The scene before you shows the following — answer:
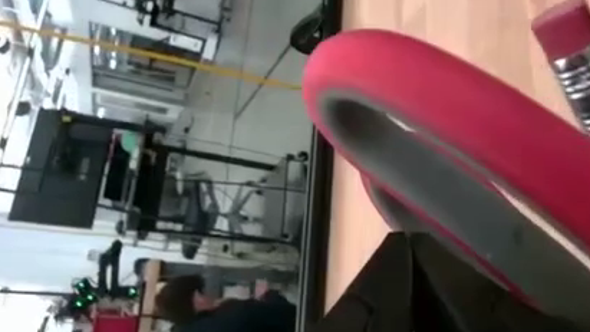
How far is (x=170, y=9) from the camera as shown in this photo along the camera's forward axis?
537.9 cm

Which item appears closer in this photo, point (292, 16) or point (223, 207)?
point (223, 207)

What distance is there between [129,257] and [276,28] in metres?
2.342

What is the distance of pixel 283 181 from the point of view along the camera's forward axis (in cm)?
289.8

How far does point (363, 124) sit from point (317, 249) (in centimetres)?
37.6

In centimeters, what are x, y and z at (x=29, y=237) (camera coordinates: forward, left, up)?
(334.8, 174.3, -47.8)

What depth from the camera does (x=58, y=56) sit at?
440.1cm

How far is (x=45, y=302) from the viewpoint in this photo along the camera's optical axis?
3.376 m

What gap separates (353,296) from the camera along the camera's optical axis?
0.239ft

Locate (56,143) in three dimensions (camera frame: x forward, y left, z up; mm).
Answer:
(2545, 1195, 116)

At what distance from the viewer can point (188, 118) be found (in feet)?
15.413

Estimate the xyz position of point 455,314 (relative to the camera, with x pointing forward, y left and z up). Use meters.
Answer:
(0.066, -0.024, -0.022)

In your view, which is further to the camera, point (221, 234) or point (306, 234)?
point (221, 234)

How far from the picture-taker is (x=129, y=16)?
5.115 metres

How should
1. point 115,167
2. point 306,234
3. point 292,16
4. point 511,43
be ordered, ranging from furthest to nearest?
point 292,16 > point 115,167 > point 306,234 > point 511,43

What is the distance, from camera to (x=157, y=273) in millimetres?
2503

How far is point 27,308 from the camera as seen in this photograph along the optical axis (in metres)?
3.351

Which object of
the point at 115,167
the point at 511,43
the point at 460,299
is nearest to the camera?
the point at 460,299

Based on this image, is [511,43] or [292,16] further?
[292,16]

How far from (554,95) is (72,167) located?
2.648 meters

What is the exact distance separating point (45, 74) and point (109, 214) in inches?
90.84

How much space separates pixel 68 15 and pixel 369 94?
5547mm

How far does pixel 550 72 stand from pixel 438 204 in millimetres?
186
